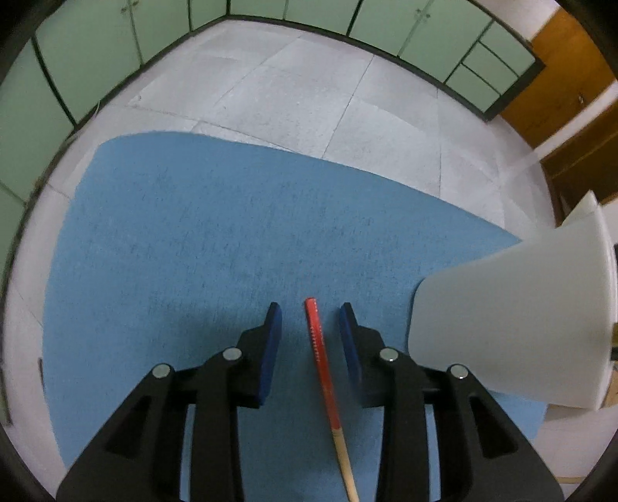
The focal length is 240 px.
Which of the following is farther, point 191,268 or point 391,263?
point 391,263

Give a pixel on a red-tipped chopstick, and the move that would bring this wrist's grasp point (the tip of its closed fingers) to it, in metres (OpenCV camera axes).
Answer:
(320, 350), offset (0.005, 0.018, -0.008)

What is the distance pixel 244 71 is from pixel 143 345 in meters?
1.229

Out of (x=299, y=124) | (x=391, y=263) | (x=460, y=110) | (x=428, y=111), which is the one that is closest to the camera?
(x=391, y=263)

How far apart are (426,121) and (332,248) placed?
4.173ft

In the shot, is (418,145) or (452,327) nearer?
(452,327)

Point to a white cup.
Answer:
(514, 324)

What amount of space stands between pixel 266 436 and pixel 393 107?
51.29 inches

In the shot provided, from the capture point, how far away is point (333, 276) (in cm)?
13.9

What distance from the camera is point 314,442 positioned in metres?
0.109

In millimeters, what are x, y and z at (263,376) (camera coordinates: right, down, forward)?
(-17, 44, 75)

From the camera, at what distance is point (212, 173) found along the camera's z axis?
140 millimetres

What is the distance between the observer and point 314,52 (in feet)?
3.346

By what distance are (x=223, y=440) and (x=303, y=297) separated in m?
0.094

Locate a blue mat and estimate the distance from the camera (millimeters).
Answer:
(201,232), 130 millimeters

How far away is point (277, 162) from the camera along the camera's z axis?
0.151 m

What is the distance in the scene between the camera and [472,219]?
178mm

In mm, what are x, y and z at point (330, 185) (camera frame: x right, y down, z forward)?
(13, -45, 154)

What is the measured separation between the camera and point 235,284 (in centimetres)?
12.6

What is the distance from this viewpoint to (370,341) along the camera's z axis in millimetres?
83
